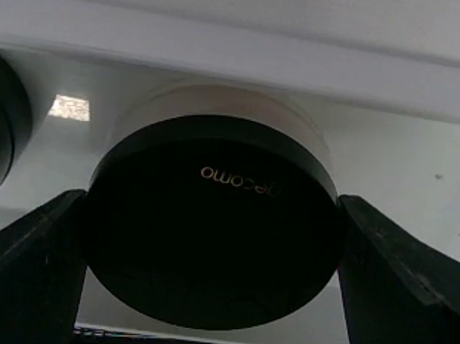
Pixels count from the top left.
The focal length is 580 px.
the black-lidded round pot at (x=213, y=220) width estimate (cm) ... 6.1
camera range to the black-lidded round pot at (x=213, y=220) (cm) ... 13.7
